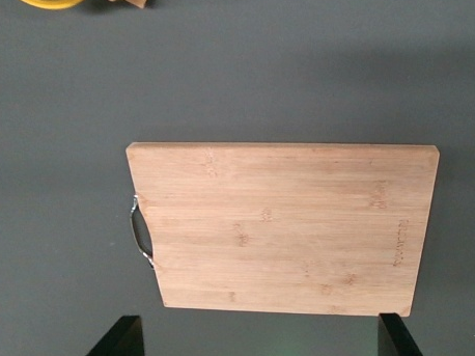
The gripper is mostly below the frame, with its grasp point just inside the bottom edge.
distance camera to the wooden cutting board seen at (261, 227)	46.8 centimetres
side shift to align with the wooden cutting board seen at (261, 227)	2.0 centimetres left
